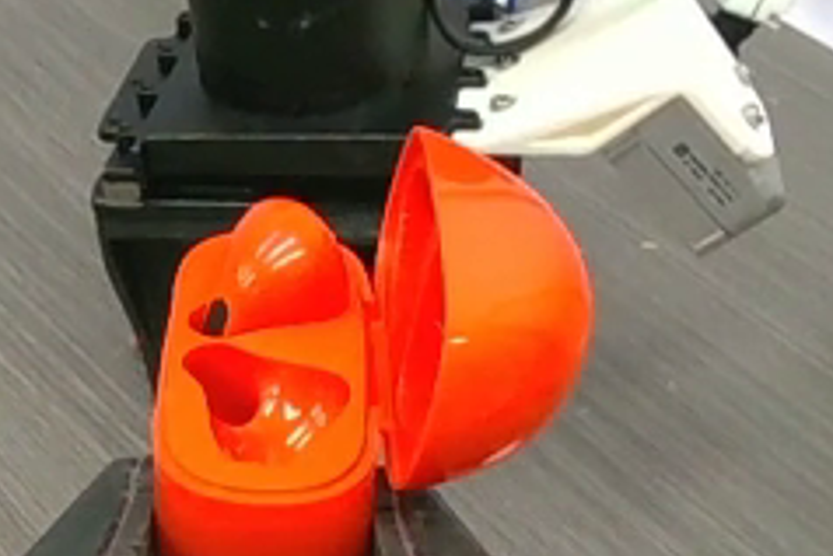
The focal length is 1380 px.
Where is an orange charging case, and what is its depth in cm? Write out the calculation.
Location: (313, 368)
Edges: (159, 539), (524, 187)
Size in the image = √((524 − 159)² + (539 − 187)²) = 507 px
Actual size ≈ 4.7 cm
Depth = focal length × actual size / size in the image = 1380 × 4.7 / 507 = 12.8 cm
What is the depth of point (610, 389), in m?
0.428
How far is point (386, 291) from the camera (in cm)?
13.6
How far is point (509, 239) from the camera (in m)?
0.123
